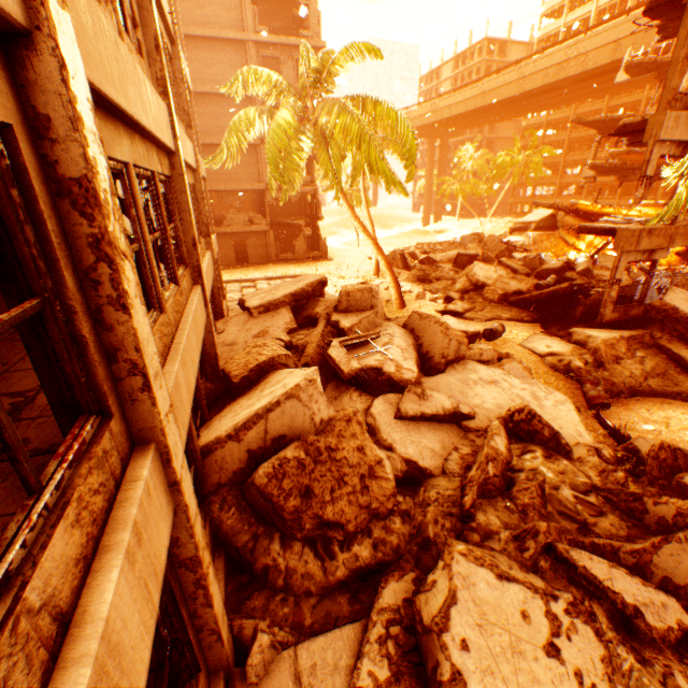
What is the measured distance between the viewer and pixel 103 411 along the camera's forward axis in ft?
7.00

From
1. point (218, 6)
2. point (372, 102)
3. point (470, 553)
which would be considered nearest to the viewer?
point (470, 553)

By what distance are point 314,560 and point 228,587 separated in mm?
1342

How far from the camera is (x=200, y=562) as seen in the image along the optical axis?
309cm

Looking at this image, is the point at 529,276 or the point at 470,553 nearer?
the point at 470,553

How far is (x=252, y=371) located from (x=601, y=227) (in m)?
12.4

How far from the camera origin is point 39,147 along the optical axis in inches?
68.2

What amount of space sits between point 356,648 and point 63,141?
5353mm

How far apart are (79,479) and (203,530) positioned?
2.06 m

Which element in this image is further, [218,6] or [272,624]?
[218,6]

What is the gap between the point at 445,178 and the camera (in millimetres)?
60250

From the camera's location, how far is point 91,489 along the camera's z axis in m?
1.77

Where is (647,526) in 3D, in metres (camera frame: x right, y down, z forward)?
(4.16, 2.50, 4.71)

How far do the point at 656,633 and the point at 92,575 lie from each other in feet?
18.1

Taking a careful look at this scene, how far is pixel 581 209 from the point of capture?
76.9 ft

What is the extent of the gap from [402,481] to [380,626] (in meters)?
2.08

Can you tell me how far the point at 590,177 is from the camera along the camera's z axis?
26.6 m

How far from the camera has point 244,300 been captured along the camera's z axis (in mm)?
12094

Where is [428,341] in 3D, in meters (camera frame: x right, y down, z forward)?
(2.24, -0.07, 9.12)

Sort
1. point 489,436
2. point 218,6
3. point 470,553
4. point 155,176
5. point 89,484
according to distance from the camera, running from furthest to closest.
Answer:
point 218,6 > point 489,436 > point 155,176 > point 470,553 > point 89,484

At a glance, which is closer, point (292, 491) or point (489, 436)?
point (292, 491)

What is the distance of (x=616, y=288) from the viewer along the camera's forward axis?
37.2 ft

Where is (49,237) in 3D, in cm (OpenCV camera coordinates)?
(-148, -54, 173)
